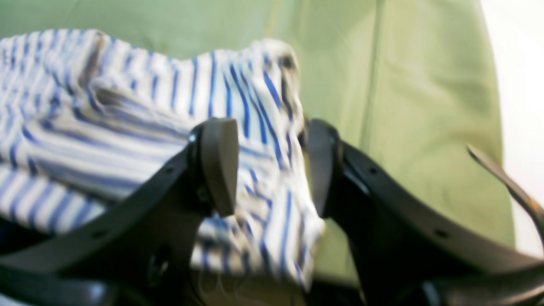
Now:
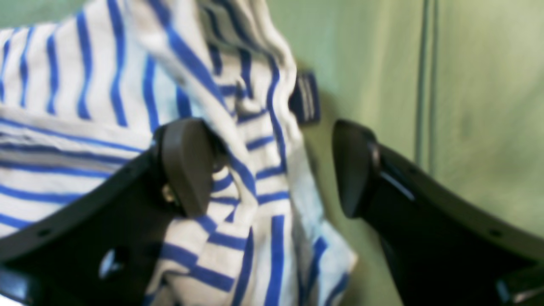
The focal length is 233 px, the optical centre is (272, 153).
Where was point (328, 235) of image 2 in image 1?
[310, 208]
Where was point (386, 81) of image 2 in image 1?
[347, 138]
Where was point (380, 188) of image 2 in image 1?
on the gripper
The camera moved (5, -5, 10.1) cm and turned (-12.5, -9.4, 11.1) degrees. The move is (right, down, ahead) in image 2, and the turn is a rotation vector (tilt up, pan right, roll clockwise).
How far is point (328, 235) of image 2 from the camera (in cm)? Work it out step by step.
In image 1: (310, 208)
Lens distortion: small
With the camera's turn undone = (310, 208) rotated by (12.5, 9.4, -11.1) degrees = (354, 145)
Shift in y = 145 - 235 = -90 px
Pixels from centre = 145 - 153 = -8 px
Depth = (focal length * move down - pixels from centre * move ahead) / shift = (233 * (-5) - (-8) * 10.1) / (-90) = (-1165 - (-80.8)) / (-90) = -1084.2 / (-90) = 12.0 cm
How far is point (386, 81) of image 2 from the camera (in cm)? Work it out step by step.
In image 1: (347, 138)
Lens distortion: small
With the camera's turn undone = (347, 138) rotated by (12.5, 9.4, -11.1) degrees = (387, 62)
Shift in y = 62 - 81 = -19 px
Pixels from centre = 62 - 153 = -91 px
Depth = (focal length * move down - pixels from centre * move ahead) / shift = (233 * (-5) - (-91) * 10.1) / (-19) = (-1165 - (-919.1)) / (-19) = -245.9 / (-19) = 12.9 cm
